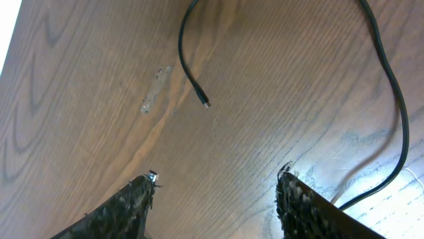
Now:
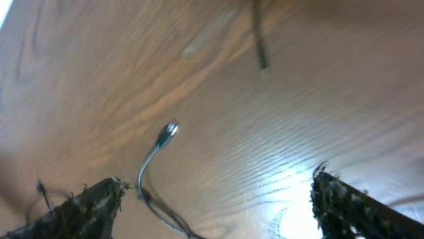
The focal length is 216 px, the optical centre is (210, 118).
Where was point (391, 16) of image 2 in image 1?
[277, 37]
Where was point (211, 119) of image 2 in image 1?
[180, 157]
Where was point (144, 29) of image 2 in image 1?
[105, 102]
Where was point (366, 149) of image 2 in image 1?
[306, 139]
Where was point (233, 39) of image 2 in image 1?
[175, 88]
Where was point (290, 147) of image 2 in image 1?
[250, 158]
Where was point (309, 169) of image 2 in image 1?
[272, 172]
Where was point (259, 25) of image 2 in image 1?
[190, 71]
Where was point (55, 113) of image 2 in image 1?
[46, 199]
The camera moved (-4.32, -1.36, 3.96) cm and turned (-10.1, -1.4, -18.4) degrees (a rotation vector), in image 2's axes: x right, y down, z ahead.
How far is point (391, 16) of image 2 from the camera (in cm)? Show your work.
Same point in image 1: (277, 37)
Lens distortion: small
Corrected for the turn = (277, 37) rotated by (10.1, 1.4, 18.4) degrees = (319, 19)
Parallax in x = 319 - 391 = -72 px
Pixels from centre = 319 - 210 = 109 px
Depth = (focal length × move right - pixels from centre × move ahead) / parallax = (216 × (-4.32) - 109 × 3.96) / (-72) = (-933.12 - 431.64) / (-72) = -1364.76 / (-72) = 19.0 cm
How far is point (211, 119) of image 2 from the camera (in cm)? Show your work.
Same point in image 1: (180, 157)
Lens distortion: small
Corrected for the turn = (180, 157) rotated by (10.1, 1.4, 18.4) degrees = (181, 109)
Parallax in x = 181 - 211 = -30 px
Pixels from centre = 181 - 210 = -29 px
Depth = (focal length × move right - pixels from centre × move ahead) / parallax = (216 × (-4.32) - (-29) × 3.96) / (-30) = (-933.12 - (-114.84)) / (-30) = -818.28 / (-30) = 27.3 cm
